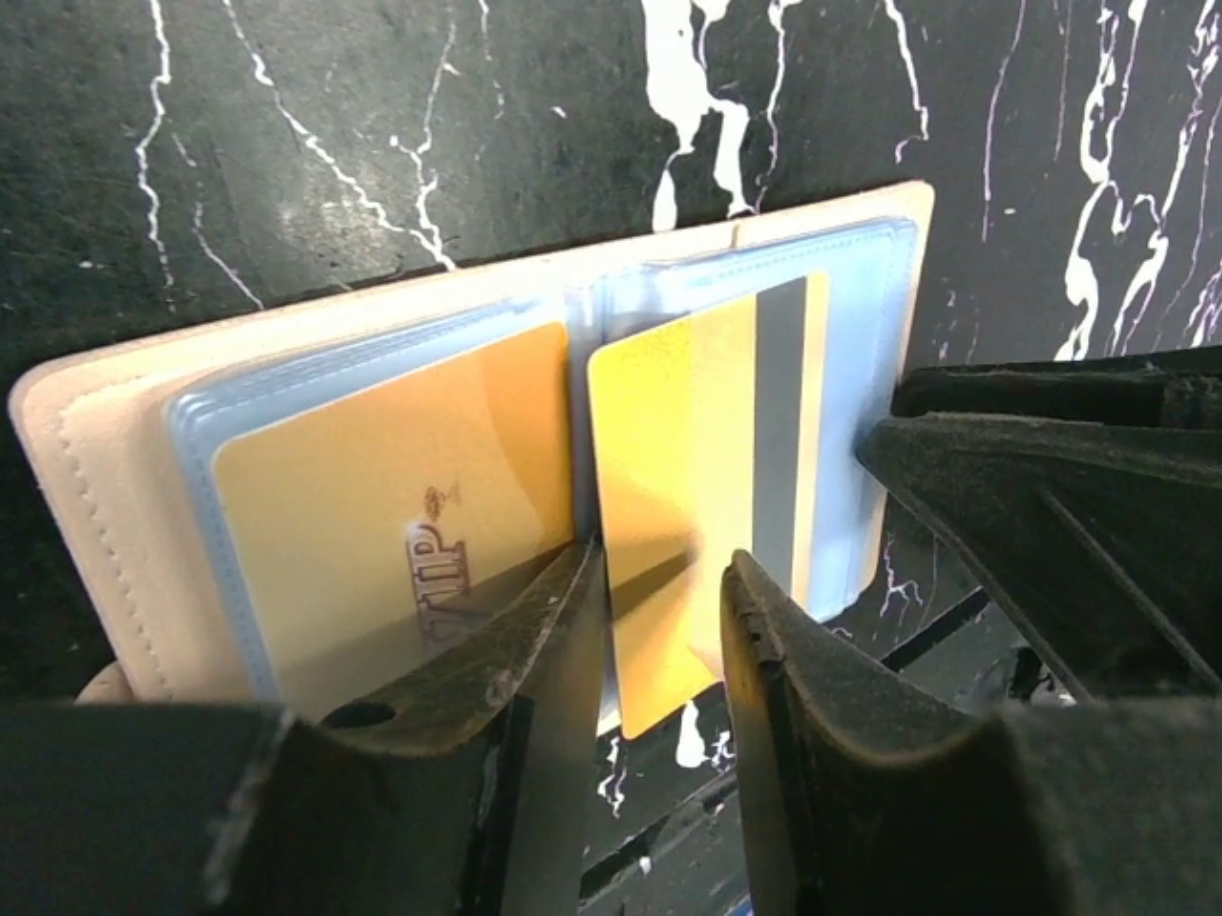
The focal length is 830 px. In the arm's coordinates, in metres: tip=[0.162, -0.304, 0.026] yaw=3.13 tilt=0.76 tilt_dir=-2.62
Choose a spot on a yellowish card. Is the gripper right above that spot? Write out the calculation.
Yellowish card: pixel (396, 497)
Where the gripper would land: (653, 561)
Offset right in the picture ≈ -0.042 m
Offset up in the picture ≈ 0.029 m
Picture right, in the arm's axes = (cos(yaw), sin(yaw)) = (cos(3.13), sin(3.13)) = (-1.000, 0.012)
Picture up, in the arm's axes = (-sin(yaw), cos(yaw)) = (-0.012, -1.000)
Move = offset right · picture right + offset up · picture up = -0.042 · (-1.000, 0.012) + 0.029 · (-0.012, -1.000) = (0.042, -0.030) m
Target = tip + move = (0.162, -0.304) + (0.042, -0.030) = (0.204, -0.334) m
Distance to move = √(0.042² + (-0.030)²) = 0.052 m
Lined up (within 0.02 m)? 0.052 ≥ 0.02, so no
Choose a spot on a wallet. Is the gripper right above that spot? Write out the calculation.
Wallet: pixel (323, 466)
Where the gripper would land: (653, 561)
Offset right in the picture ≈ -0.051 m
Offset up in the picture ≈ 0.036 m
Picture right, in the arm's axes = (cos(yaw), sin(yaw)) = (cos(3.13), sin(3.13)) = (-1.000, 0.012)
Picture up, in the arm's axes = (-sin(yaw), cos(yaw)) = (-0.012, -1.000)
Move = offset right · picture right + offset up · picture up = -0.051 · (-1.000, 0.012) + 0.036 · (-0.012, -1.000) = (0.051, -0.037) m
Target = tip + move = (0.162, -0.304) + (0.051, -0.037) = (0.213, -0.341) m
Distance to move = √(0.051² + (-0.037)²) = 0.063 m
Lined up (within 0.02 m)? 0.063 ≥ 0.02, so no
